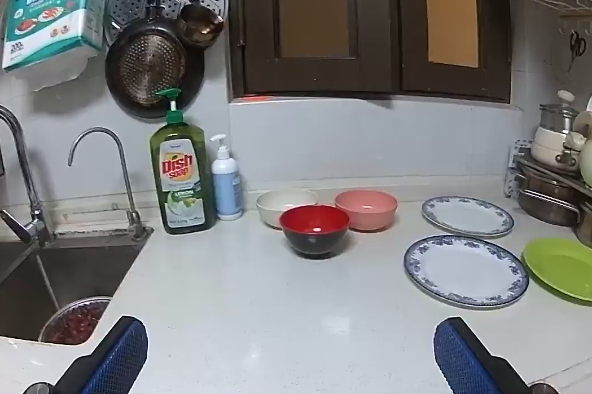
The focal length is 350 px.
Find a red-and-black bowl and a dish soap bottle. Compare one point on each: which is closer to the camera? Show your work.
Red-and-black bowl: pixel (315, 238), depth ≈ 53.7 cm
Dish soap bottle: pixel (180, 162), depth ≈ 63.2 cm
Comparison: 53.7 < 63.2
Closer to the camera: red-and-black bowl
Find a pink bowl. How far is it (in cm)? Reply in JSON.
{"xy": [362, 200], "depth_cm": 73.1}
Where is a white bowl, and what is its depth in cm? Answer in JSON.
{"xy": [286, 197], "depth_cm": 75.9}
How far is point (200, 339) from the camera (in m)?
0.41
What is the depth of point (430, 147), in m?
0.78
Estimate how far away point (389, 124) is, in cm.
75.0
